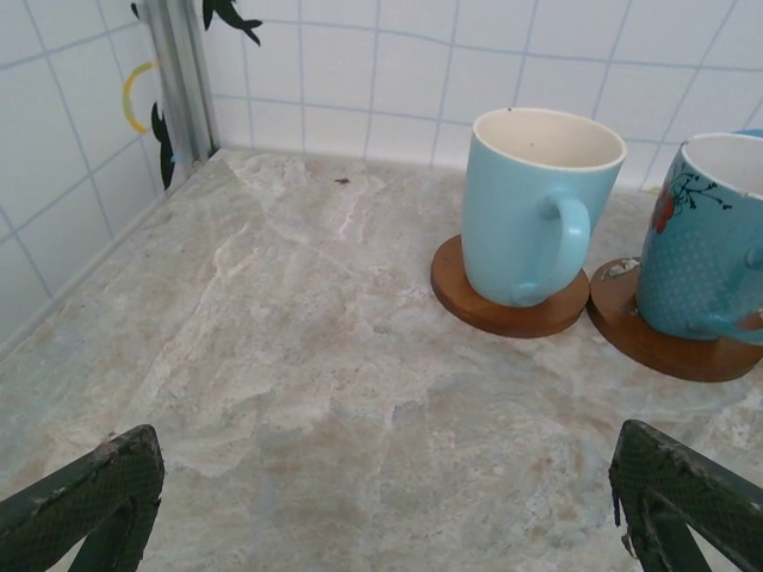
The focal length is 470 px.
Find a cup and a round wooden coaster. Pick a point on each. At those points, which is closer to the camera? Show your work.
Cup: at (700, 277), depth ≈ 24.8 cm
Round wooden coaster: at (552, 316), depth ≈ 30.0 cm
Comparison: 24.8 < 30.0
Closer to the camera: cup
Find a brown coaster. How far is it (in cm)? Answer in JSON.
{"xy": [724, 360], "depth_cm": 27.5}
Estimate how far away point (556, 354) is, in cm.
28.8
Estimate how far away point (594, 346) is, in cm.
29.5
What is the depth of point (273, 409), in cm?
25.2
